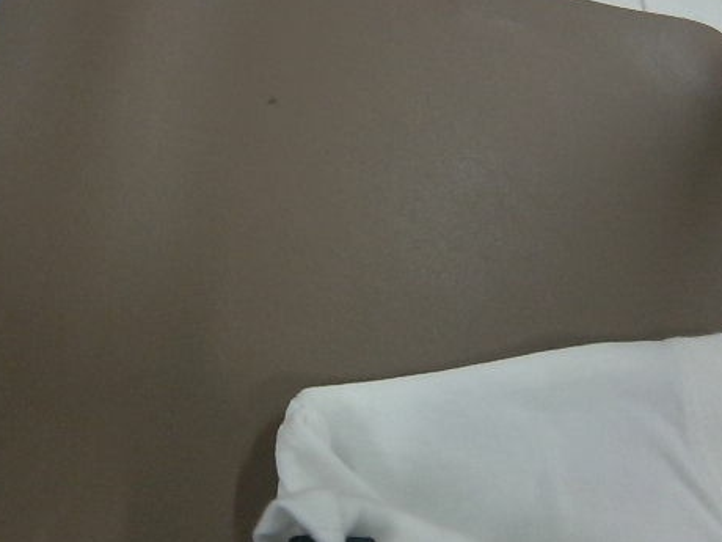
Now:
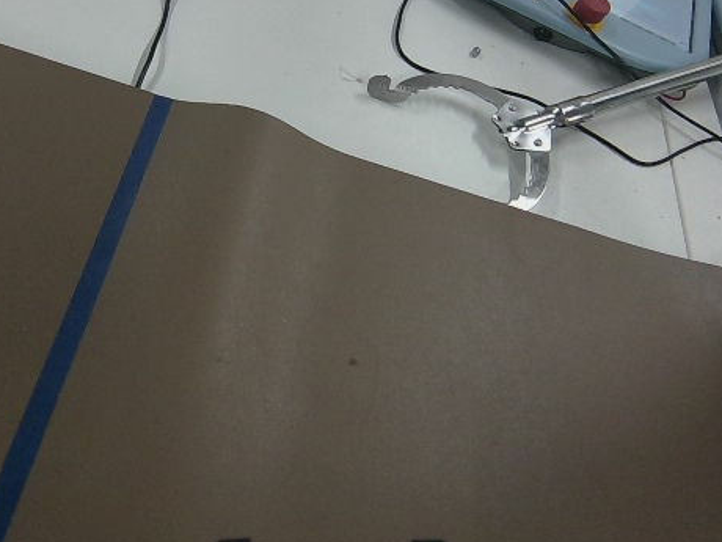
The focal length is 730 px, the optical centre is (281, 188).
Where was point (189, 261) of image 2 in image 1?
[86, 2]
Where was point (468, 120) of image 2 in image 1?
out of view
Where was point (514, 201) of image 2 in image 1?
hidden
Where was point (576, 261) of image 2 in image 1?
[521, 12]
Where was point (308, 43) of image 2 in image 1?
out of view
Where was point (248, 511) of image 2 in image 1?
[154, 234]
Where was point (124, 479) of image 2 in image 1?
[12, 203]
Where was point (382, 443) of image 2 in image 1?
[304, 174]
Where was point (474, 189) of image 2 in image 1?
out of view
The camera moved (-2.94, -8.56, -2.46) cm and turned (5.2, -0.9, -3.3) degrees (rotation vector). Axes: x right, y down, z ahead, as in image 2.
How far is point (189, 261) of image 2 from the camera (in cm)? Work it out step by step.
Match in image 1: (86, 2)
Lens distortion: small
Corrected for the turn = (86, 2) rotated by (-5.2, 0.9, 3.3) degrees = (111, 61)
Shift in y = 61 - 261 = -200 px
Pixels from centre = 61 - 188 = -127 px
Depth = (focal length * move down - pixels from centre * move ahead) / shift = (730 * (-8.56) - (-127) * (-2.46)) / (-200) = (-6248.8 - 312.42) / (-200) = -6561.22 / (-200) = 32.8 cm
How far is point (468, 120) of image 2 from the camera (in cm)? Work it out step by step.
Match in image 1: out of view, so can't triangulate
Depth by eye ~ 58.5 cm
